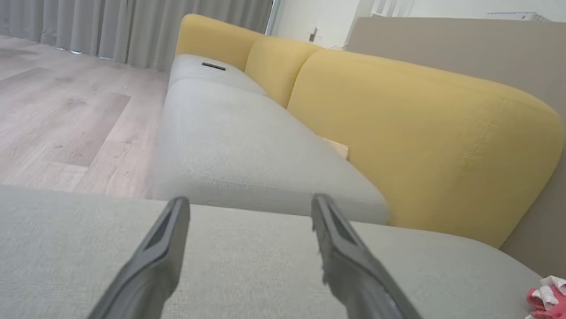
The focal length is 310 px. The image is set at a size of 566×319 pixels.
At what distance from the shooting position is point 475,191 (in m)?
0.755

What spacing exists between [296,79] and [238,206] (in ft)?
3.925

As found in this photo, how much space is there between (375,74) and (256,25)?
111.85 inches

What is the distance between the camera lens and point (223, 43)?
272.1 centimetres

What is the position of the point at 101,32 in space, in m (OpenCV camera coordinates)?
(-1.896, -1.339, 3.103)

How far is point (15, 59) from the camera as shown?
6.995ft

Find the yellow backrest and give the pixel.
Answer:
(414,127)

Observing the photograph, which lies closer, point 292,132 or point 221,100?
point 292,132

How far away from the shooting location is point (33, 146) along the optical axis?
43.67 inches

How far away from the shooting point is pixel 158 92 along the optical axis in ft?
8.316

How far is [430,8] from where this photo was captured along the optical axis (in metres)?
1.743

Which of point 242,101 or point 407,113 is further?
point 242,101

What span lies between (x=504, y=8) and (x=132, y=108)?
195.3 centimetres

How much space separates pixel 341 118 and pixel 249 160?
602 mm

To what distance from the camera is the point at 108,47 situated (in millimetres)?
3174

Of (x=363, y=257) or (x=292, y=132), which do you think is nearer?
(x=363, y=257)

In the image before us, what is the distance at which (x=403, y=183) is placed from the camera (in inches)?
33.65

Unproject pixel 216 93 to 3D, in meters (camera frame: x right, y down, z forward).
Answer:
(-0.265, -0.261, 1.234)
